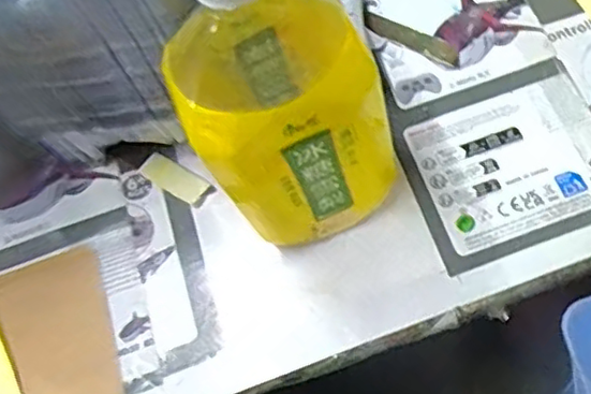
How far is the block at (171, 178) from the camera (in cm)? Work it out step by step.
Edges: (144, 162), (205, 197)
Actual size ≈ 4.7 cm
Size in pixels = √((205 − 144)² + (197 − 162)²) = 70 px
Focal length ≈ 680 px
Distance from the camera = focal length × actual size / size in pixels = 680 × 4.7 / 70 = 45.7 cm
